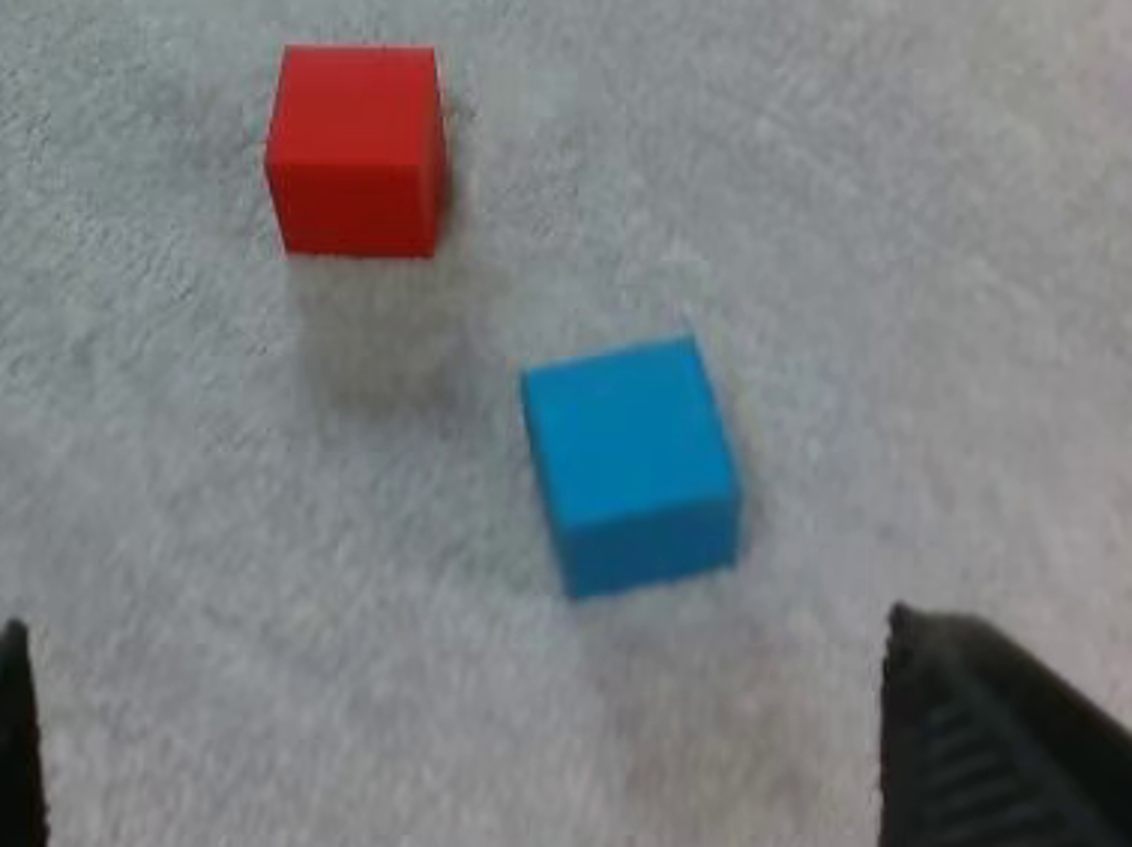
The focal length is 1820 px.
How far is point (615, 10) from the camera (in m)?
0.520
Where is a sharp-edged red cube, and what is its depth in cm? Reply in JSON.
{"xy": [354, 151], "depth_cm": 44.8}
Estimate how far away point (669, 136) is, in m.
0.492
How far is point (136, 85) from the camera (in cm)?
52.1
